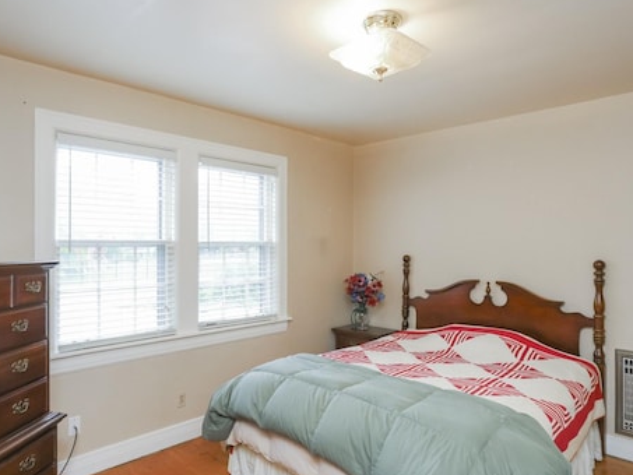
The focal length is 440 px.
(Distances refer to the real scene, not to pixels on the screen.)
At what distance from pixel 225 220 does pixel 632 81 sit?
296 centimetres

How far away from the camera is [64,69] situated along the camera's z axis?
2645 millimetres

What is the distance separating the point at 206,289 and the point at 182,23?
1974 millimetres

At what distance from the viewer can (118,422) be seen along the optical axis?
114 inches

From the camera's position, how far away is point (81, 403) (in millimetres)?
2729

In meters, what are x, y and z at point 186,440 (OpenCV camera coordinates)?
(-0.97, 1.51, 3.24)

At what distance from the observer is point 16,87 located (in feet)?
8.18

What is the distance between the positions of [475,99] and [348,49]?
158 cm

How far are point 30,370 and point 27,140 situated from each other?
4.35 feet

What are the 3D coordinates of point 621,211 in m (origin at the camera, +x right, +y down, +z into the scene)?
(2.13, -0.18, 3.22)

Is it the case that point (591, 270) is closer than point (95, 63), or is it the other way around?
point (95, 63)

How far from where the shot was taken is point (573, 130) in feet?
11.2

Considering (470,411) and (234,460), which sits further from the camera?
(234,460)

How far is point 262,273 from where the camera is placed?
12.8 feet

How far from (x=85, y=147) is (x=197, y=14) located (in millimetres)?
1264

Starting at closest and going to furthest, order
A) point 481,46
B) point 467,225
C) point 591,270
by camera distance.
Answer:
1. point 481,46
2. point 591,270
3. point 467,225

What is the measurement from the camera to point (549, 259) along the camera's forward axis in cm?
351

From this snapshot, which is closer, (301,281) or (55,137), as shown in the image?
(55,137)

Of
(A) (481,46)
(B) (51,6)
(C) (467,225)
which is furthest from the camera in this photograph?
(C) (467,225)

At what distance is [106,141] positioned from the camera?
287 centimetres

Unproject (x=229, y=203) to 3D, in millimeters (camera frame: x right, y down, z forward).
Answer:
(-715, -279, 3627)

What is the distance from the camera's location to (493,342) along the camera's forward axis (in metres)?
3.36

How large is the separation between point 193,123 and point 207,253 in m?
1.00
